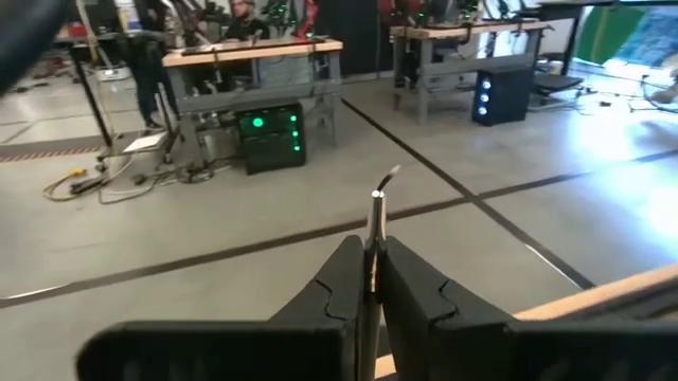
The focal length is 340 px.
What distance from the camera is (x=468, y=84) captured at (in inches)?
142.22

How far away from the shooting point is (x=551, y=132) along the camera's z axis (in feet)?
9.58

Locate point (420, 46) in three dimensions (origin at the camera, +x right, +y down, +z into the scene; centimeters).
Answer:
(72.8, -136.5, 315.5)

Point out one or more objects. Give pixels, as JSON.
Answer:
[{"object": "slim makeup brush", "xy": [375, 216]}]

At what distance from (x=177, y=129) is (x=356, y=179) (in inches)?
70.51

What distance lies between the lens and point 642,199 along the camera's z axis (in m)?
1.98

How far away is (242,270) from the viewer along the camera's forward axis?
1.66m

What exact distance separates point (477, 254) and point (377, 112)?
7.784 feet

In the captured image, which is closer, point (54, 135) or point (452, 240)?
point (452, 240)

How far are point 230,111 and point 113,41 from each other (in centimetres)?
89.6

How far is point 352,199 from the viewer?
218.5 cm

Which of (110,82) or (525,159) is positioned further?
(110,82)

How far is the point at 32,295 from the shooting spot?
1.58 meters

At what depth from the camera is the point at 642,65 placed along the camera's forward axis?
369.7 cm

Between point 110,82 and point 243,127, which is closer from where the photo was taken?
point 243,127

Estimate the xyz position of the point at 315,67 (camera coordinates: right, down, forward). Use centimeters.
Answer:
(-20.4, -99.7, 269.6)

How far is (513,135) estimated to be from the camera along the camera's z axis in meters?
2.93

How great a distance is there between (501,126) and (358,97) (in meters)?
1.78
